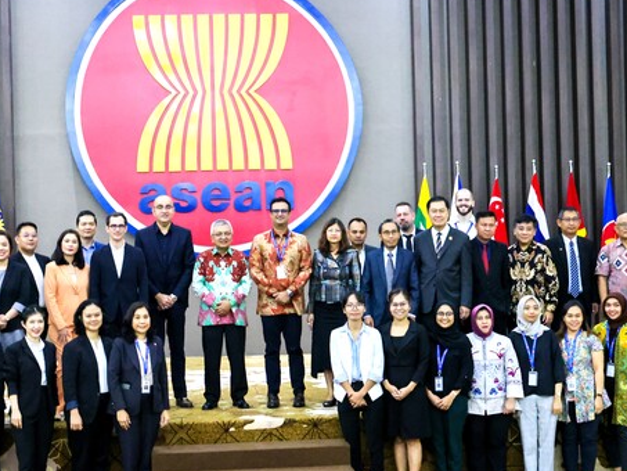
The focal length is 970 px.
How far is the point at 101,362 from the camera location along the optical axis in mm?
5046

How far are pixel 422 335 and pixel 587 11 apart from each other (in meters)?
4.25

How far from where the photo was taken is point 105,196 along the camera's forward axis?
7979 millimetres

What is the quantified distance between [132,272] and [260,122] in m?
3.00

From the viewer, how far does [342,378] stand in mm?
5238

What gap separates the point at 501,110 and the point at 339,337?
379 cm

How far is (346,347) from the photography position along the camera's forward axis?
17.3 ft

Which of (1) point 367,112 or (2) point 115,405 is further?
(1) point 367,112

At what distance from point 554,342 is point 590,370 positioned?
0.24 meters

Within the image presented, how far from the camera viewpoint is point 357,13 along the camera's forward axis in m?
8.31

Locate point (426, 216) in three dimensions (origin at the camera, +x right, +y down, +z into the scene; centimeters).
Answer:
(93, -16, 812)

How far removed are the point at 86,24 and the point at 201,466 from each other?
172 inches

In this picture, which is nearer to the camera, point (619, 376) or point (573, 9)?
point (619, 376)

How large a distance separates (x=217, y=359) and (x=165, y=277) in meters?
0.57

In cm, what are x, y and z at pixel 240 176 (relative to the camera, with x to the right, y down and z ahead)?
(-62, -49, 811)

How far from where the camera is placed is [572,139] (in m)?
8.36

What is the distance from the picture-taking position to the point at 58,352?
5.30 metres

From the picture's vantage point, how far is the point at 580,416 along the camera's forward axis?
5471 mm

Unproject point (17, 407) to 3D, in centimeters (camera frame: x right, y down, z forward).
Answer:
(-152, 89, 489)

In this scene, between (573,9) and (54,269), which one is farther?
(573,9)

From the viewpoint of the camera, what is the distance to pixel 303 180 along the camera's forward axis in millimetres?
8195
